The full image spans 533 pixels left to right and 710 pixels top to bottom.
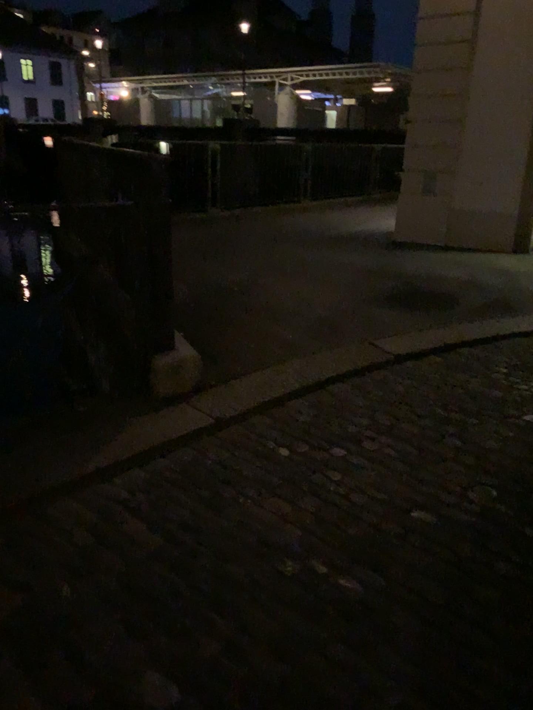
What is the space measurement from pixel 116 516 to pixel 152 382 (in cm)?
97

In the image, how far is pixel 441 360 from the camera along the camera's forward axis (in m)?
3.71

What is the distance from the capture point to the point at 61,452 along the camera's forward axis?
257 centimetres

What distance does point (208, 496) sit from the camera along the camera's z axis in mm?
2344

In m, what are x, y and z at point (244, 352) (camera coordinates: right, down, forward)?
(-0.13, 0.03, 3.73)

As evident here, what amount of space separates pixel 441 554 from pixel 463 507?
0.32m

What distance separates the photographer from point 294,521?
2.17m

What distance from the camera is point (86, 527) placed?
7.04ft

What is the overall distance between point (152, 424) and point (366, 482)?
1060 mm

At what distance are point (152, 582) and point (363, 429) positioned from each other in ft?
4.46

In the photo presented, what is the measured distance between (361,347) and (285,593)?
7.59 feet

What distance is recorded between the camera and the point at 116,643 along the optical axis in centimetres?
163

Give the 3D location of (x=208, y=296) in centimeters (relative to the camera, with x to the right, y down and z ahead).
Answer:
(-46, -41, 475)

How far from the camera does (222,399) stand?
3.13 meters

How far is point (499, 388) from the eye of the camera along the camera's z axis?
3279 mm

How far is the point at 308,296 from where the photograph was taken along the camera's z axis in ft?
16.0

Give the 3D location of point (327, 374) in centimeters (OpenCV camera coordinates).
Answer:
(37, 16, 351)
